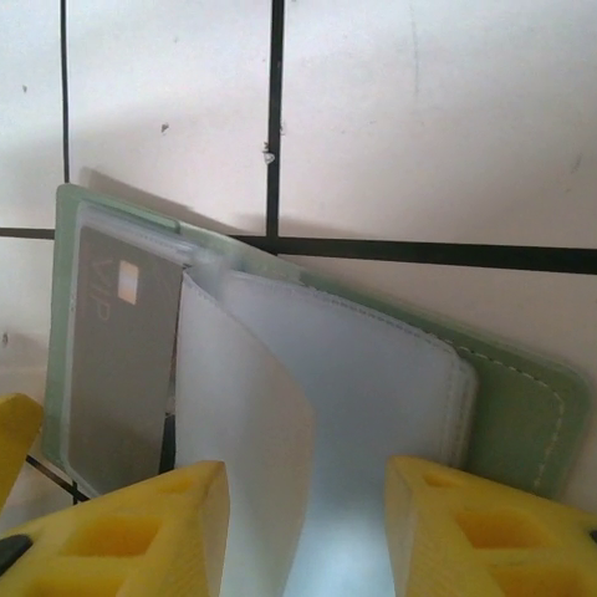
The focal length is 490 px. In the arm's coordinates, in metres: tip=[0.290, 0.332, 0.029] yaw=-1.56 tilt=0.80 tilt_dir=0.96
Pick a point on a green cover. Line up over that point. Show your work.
Green cover: at (534, 401)
Spot straight below the gripper: (335, 470)
Error right in the image ≈ 0.036 m
Error up in the image ≈ 0.017 m
Image right, in the arm's axes = (cos(yaw), sin(yaw)) = (cos(-1.56), sin(-1.56)) = (0.011, -1.000)
Image up, in the arm's axes = (-sin(yaw), cos(yaw)) = (1.000, 0.011)
Move = error right × image right + error up × image up = 0.036 × (0.011, -1.000) + 0.017 × (1.000, 0.011) = (0.017, -0.036) m
Goal = tip + move = (0.290, 0.332) + (0.017, -0.036) = (0.307, 0.296) m
Distance to move = √(0.017² + (-0.036)²) = 0.040 m
Lined up before the move (within 0.02 m)? 0.040 ≥ 0.02, so no
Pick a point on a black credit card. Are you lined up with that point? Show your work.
Black credit card: at (127, 285)
Spot straight below the gripper: (335, 470)
Error right in the image ≈ -0.065 m
Error up in the image ≈ 0.039 m
Image right, in the arm's axes = (cos(yaw), sin(yaw)) = (cos(-1.56), sin(-1.56)) = (0.011, -1.000)
Image up, in the arm's axes = (-sin(yaw), cos(yaw)) = (1.000, 0.011)
Move = error right × image right + error up × image up = -0.065 × (0.011, -1.000) + 0.039 × (1.000, 0.011) = (0.038, 0.065) m
Goal = tip + move = (0.290, 0.332) + (0.038, 0.065) = (0.328, 0.397) m
Distance to move = √(0.038² + 0.065²) = 0.075 m
Lined up (within 0.02 m)? 0.075 ≥ 0.02, so no
